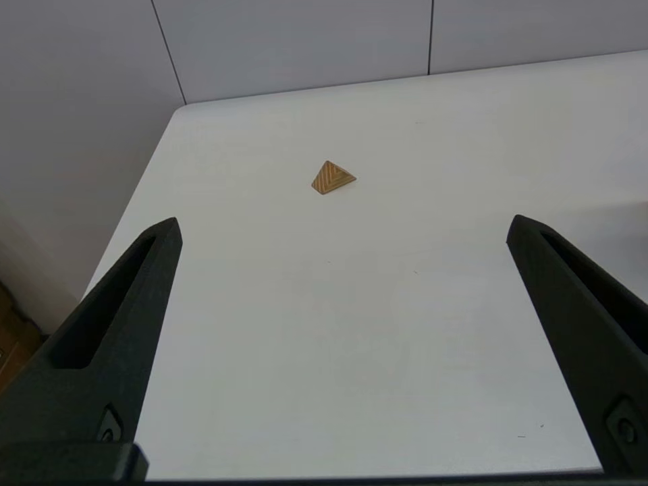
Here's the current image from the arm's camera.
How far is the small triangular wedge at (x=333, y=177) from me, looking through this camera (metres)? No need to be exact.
0.50
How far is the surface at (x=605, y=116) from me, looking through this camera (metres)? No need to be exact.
0.55
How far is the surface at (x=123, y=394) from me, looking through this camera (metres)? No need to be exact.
0.08
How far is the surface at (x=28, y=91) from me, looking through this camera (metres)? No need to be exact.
0.69
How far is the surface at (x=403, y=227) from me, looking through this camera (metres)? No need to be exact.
0.44
